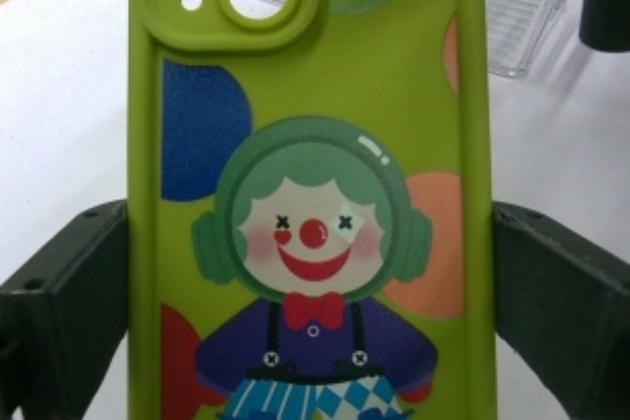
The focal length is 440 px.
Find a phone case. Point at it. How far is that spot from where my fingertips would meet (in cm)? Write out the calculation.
Where the fingertips would meet: pixel (306, 223), depth ≈ 11.4 cm
Phone case: pixel (308, 188), depth ≈ 8.3 cm
Forward = object depth - fingertip depth = 8.3 - 11.4 = -3.1 cm
Right of the fingertips ≈ -0.2 cm
Down from the fingertips ≈ -0.8 cm
Distance = sqrt(forward^2 + right^2 + down^2) = sqrt((-3.1)^2 + (-0.2)^2 + (-0.8)^2) = 3.2 cm
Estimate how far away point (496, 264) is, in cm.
8.4
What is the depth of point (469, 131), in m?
0.084
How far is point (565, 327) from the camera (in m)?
0.068
